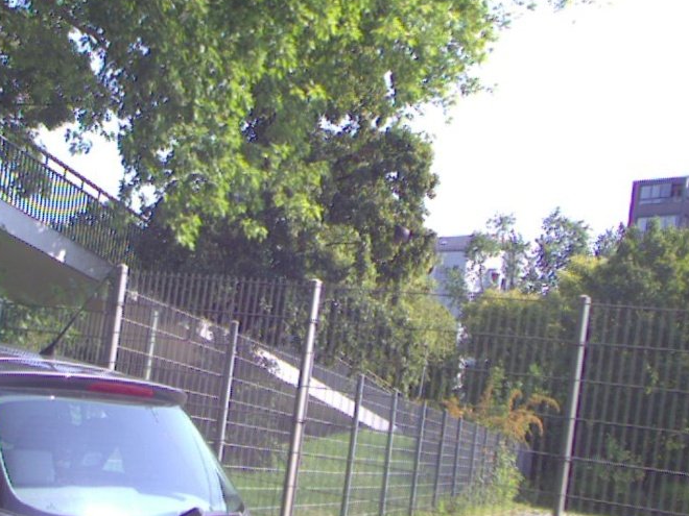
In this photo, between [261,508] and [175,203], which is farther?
[175,203]

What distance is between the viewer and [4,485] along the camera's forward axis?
236cm

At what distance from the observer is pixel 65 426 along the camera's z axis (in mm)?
2427

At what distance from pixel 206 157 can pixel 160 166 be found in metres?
0.78

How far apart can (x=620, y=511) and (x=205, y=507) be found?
38446mm

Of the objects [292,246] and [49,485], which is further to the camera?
[292,246]

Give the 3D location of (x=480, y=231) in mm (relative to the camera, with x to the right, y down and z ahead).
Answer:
(10020, -1706, 82686)

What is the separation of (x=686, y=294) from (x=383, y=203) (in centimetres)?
2778

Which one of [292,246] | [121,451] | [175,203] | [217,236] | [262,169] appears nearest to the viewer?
[121,451]

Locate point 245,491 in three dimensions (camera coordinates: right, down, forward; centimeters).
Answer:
(-34, 78, 355)

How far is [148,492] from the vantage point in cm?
306

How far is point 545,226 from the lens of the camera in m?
78.3

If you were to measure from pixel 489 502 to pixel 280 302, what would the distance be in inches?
506

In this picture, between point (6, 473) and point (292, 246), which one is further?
point (292, 246)

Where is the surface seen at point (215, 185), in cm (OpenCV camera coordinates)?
(-109, -58, 866)

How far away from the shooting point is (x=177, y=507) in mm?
3101

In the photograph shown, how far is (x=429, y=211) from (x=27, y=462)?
2072 cm

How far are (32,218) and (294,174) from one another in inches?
362

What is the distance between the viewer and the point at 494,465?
3040 centimetres

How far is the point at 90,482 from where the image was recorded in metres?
2.39

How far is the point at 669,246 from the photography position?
44834 mm

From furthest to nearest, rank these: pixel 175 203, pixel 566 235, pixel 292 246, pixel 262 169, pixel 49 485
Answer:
pixel 566 235 → pixel 292 246 → pixel 262 169 → pixel 175 203 → pixel 49 485

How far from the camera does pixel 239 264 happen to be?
1882 cm
